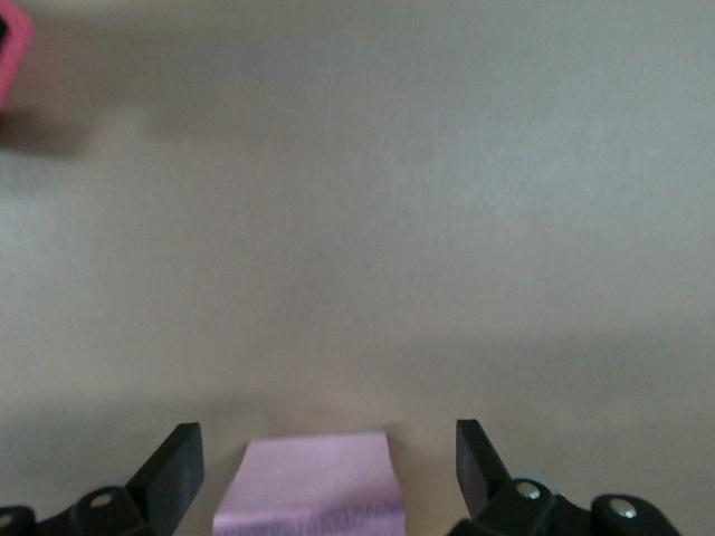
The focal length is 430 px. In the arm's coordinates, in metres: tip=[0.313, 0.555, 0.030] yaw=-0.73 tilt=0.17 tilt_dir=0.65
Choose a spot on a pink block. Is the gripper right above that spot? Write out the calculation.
Pink block: pixel (314, 481)
Where the gripper would land: (333, 404)
Error right in the image: about -0.006 m
Error up in the image: about -0.019 m
Image right, in the arm's axes = (cos(yaw), sin(yaw)) = (cos(-0.73), sin(-0.73)) = (0.745, -0.667)
Image up, in the arm's axes = (-sin(yaw), cos(yaw)) = (0.667, 0.745)
Move = error right * image right + error up * image up = -0.006 * (0.745, -0.667) + (-0.019) * (0.667, 0.745) = (-0.017, -0.010) m
Target = tip + move = (0.313, 0.555) + (-0.017, -0.010) = (0.296, 0.545) m
Distance to move = sqrt((-0.017)^2 + (-0.010)^2) = 0.01972 m
Lined up (within 0.02 m)? 0.01972 < 0.02, so yes
